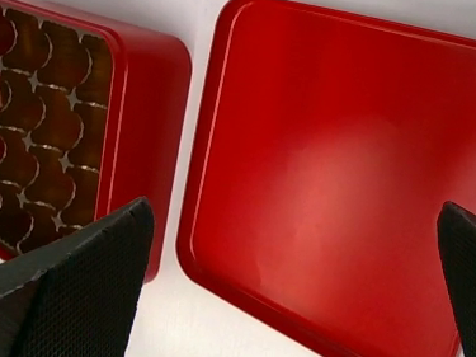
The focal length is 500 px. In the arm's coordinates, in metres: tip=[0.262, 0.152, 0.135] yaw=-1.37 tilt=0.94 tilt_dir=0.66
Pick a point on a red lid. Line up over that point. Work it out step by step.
Red lid: pixel (347, 122)
Going straight down, the gripper lands at: (420, 175)
Gap right in the picture ≈ -0.041 m
Gap up in the picture ≈ 0.027 m
Picture right, in the arm's axes = (cos(yaw), sin(yaw)) = (cos(-1.37), sin(-1.37)) = (0.199, -0.980)
Picture up, in the arm's axes = (-sin(yaw), cos(yaw)) = (0.980, 0.199)
Move = gap right * picture right + gap up * picture up = -0.041 * (0.199, -0.980) + 0.027 * (0.980, 0.199) = (0.018, 0.046) m
Target = tip + move = (0.262, 0.152) + (0.018, 0.046) = (0.280, 0.198) m
Length of the move = sqrt(0.018^2 + 0.046^2) = 0.049 m
Lined up before the move (within 0.02 m)? 0.049 >= 0.02, so no
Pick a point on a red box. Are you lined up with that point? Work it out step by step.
Red box: pixel (138, 125)
Going straight down, the gripper lands at: (420, 175)
Gap right in the picture ≈ -0.158 m
Gap up in the picture ≈ 0.024 m
Picture right, in the arm's axes = (cos(yaw), sin(yaw)) = (cos(-1.37), sin(-1.37)) = (0.199, -0.980)
Picture up, in the arm's axes = (-sin(yaw), cos(yaw)) = (0.980, 0.199)
Move = gap right * picture right + gap up * picture up = -0.158 * (0.199, -0.980) + 0.024 * (0.980, 0.199) = (-0.008, 0.160) m
Target = tip + move = (0.262, 0.152) + (-0.008, 0.160) = (0.254, 0.312) m
Length of the move = sqrt((-0.008)^2 + 0.160^2) = 0.160 m
Lined up (within 0.02 m)? 0.160 >= 0.02, so no
